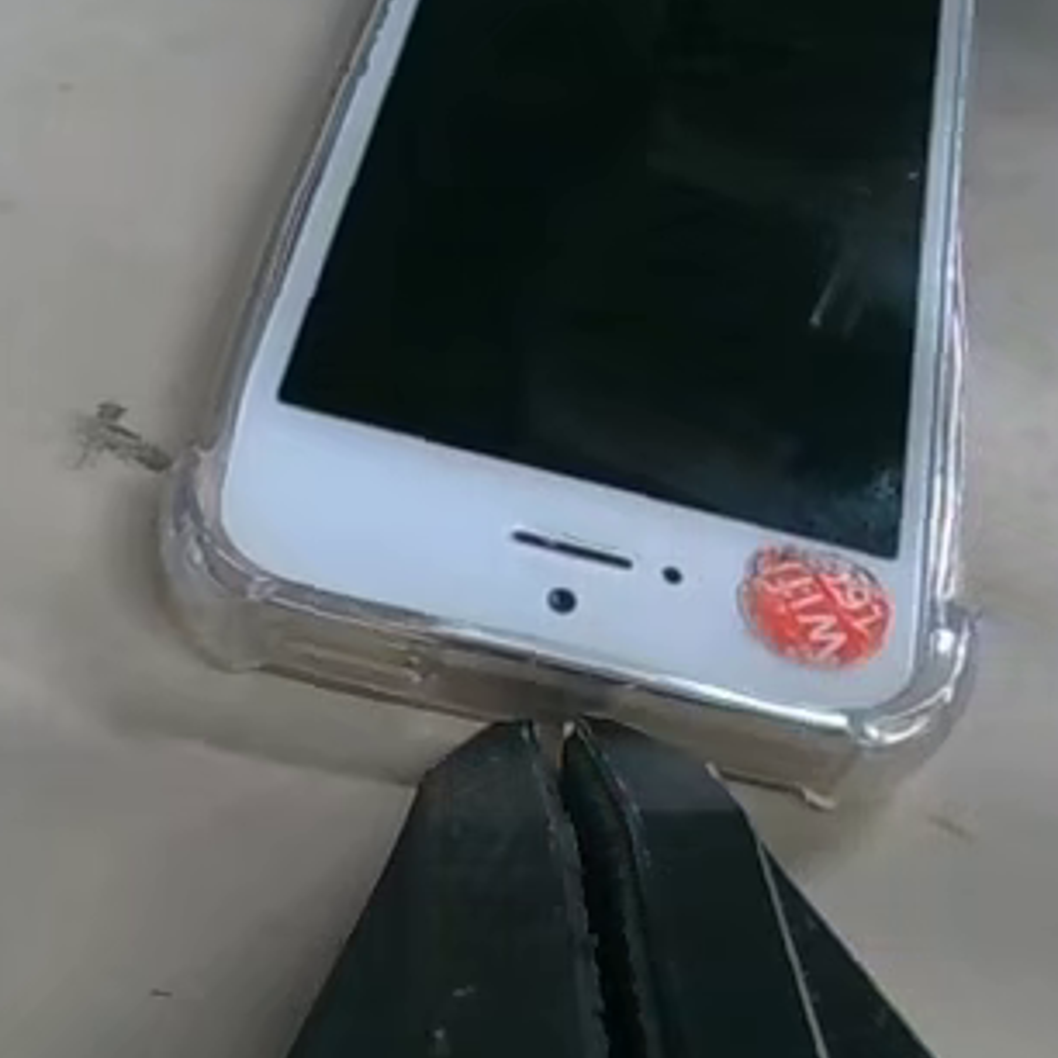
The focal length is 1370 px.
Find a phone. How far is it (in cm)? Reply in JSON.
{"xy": [589, 392], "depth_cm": 10.9}
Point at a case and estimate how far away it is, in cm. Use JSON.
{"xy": [243, 617], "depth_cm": 9.8}
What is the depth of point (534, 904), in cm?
7.6
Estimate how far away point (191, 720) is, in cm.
9.6
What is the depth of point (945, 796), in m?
0.101
